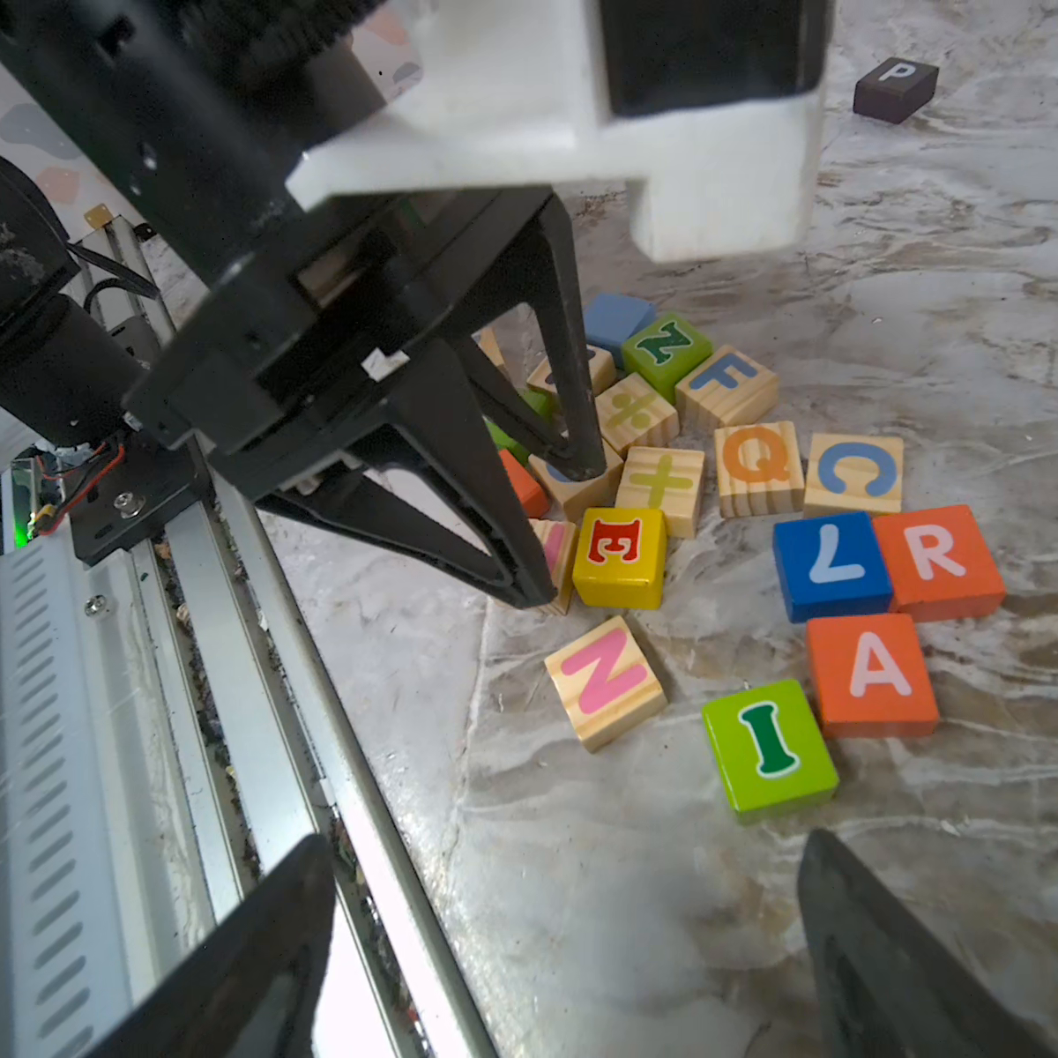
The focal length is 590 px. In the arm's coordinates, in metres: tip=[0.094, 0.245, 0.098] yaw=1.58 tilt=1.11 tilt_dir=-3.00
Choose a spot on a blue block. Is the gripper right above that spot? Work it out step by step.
Blue block: pixel (836, 582)
Spot straight below the gripper: (652, 915)
Offset right in the image ≈ 0.066 m
Offset up in the image ≈ 0.080 m
Image right, in the arm's axes = (cos(yaw), sin(yaw)) = (cos(1.58), sin(1.58)) = (-0.009, 1.000)
Image up, in the arm's axes = (-sin(yaw), cos(yaw)) = (-1.000, -0.009)
Move = offset right × image right + offset up × image up = 0.066 × (-0.009, 1.000) + 0.080 × (-1.000, -0.009) = (-0.081, 0.065) m
Goal = tip + move = (0.094, 0.245) + (-0.081, 0.065) = (0.013, 0.310) m
Length of the move = √((-0.081)² + 0.065²) = 0.104 m
Lined up (within 0.02 m)? 0.104 ≥ 0.02, so no
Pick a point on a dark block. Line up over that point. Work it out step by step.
Dark block: pixel (894, 90)
Spot straight below the gripper: (652, 915)
Offset right in the image ≈ 0.160 m
Offset up in the image ≈ 0.346 m
Image right, in the arm's axes = (cos(yaw), sin(yaw)) = (cos(1.58), sin(1.58)) = (-0.009, 1.000)
Image up, in the arm's axes = (-sin(yaw), cos(yaw)) = (-1.000, -0.009)
Move = offset right × image right + offset up × image up = 0.160 × (-0.009, 1.000) + 0.346 × (-1.000, -0.009) = (-0.347, 0.157) m
Goal = tip + move = (0.094, 0.245) + (-0.347, 0.157) = (-0.253, 0.402) m
Length of the move = √((-0.347)² + 0.157²) = 0.381 m
Lined up already (within 0.02 m)? 0.381 ≥ 0.02, so no
